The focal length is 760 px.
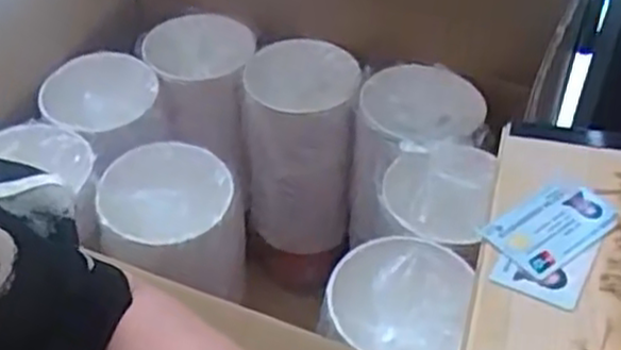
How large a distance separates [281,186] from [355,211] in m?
0.126

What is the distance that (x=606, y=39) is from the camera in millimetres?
1112

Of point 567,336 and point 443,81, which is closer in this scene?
point 567,336

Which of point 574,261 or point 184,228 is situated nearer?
point 574,261

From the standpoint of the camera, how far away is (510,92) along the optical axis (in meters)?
1.099

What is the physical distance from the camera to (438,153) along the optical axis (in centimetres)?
99.7

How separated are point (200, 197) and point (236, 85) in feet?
0.781

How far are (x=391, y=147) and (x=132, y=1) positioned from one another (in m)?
0.558

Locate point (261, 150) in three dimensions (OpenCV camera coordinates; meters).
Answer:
(-0.075, -0.037, 1.159)

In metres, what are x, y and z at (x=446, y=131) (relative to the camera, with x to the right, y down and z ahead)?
(0.178, -0.057, 1.000)

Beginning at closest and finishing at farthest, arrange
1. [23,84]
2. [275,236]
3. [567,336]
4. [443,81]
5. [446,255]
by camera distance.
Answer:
1. [567,336]
2. [446,255]
3. [443,81]
4. [275,236]
5. [23,84]

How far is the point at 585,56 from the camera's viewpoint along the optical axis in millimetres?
1155

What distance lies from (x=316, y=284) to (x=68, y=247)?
0.994 meters

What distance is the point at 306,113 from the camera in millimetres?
1065

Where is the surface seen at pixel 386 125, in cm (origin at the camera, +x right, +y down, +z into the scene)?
(10.2, -6.7, 102.5)

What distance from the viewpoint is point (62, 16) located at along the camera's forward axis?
1.361m

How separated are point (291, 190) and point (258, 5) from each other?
0.297 m

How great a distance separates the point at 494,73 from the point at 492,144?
5.96 inches

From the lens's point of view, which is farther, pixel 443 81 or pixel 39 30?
pixel 39 30

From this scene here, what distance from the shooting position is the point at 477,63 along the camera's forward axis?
1.087 m

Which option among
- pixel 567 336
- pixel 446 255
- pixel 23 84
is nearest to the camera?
pixel 567 336

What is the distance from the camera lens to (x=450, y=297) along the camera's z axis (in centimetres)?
84.1

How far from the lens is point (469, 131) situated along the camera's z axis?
996 mm
